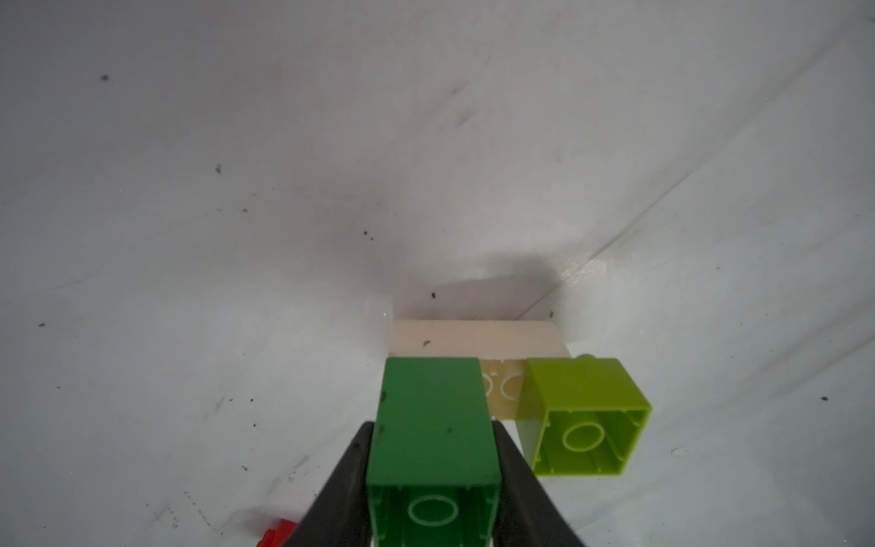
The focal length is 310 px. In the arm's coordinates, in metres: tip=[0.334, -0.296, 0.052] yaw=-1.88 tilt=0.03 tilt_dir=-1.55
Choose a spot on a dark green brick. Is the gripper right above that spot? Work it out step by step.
Dark green brick: pixel (434, 427)
Where the gripper would land: (433, 440)
Offset right in the picture: about 0.000 m
Offset up in the picture: about 0.014 m
Picture right, in the arm's axes = (cos(yaw), sin(yaw)) = (cos(-1.88), sin(-1.88)) = (-0.304, -0.953)
Picture up, in the arm's axes = (-sin(yaw), cos(yaw)) = (0.953, -0.304)
Move = offset right * picture right + offset up * picture up = 0.000 * (-0.304, -0.953) + 0.014 * (0.953, -0.304) = (0.013, -0.004) m
Target = tip + move = (0.334, -0.296) + (0.013, -0.004) = (0.347, -0.300) m
Length of the move = sqrt(0.013^2 + (-0.004)^2) = 0.014 m
Lined up (within 0.02 m)? 0.014 < 0.02, so yes
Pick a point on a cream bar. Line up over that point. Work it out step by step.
Cream bar: pixel (472, 338)
Where the gripper would land: (433, 440)
Offset right in the picture: about 0.015 m
Offset up in the picture: about 0.014 m
Picture right, in the arm's axes = (cos(yaw), sin(yaw)) = (cos(-1.88), sin(-1.88)) = (-0.304, -0.953)
Picture up, in the arm's axes = (-sin(yaw), cos(yaw)) = (0.953, -0.304)
Move = offset right * picture right + offset up * picture up = 0.015 * (-0.304, -0.953) + 0.014 * (0.953, -0.304) = (0.009, -0.019) m
Target = tip + move = (0.334, -0.296) + (0.009, -0.019) = (0.343, -0.315) m
Length of the move = sqrt(0.009^2 + (-0.019)^2) = 0.021 m
Lined up before moving (within 0.02 m)? 0.021 >= 0.02, so no
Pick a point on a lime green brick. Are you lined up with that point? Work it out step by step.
Lime green brick: pixel (586, 415)
Where the gripper would land: (433, 440)
Offset right in the picture: about 0.047 m
Offset up in the picture: about 0.007 m
Picture right, in the arm's axes = (cos(yaw), sin(yaw)) = (cos(-1.88), sin(-1.88)) = (-0.304, -0.953)
Picture up, in the arm's axes = (-sin(yaw), cos(yaw)) = (0.953, -0.304)
Move = offset right * picture right + offset up * picture up = 0.047 * (-0.304, -0.953) + 0.007 * (0.953, -0.304) = (-0.008, -0.047) m
Target = tip + move = (0.334, -0.296) + (-0.008, -0.047) = (0.326, -0.343) m
Length of the move = sqrt((-0.008)^2 + (-0.047)^2) = 0.048 m
Lined up (within 0.02 m)? 0.048 >= 0.02, so no
